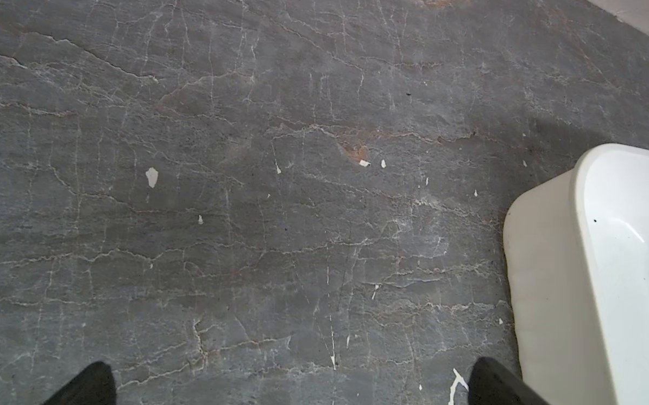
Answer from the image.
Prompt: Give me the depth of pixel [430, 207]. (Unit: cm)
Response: 24.5

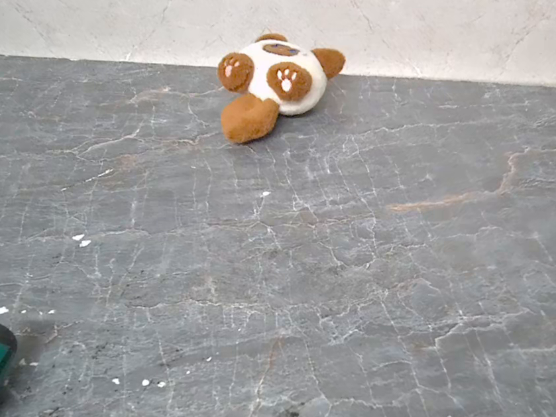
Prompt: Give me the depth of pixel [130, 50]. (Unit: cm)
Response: 48.4

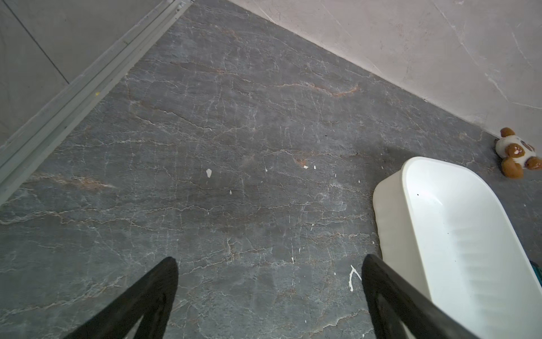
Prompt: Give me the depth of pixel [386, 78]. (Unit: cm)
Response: 42.0

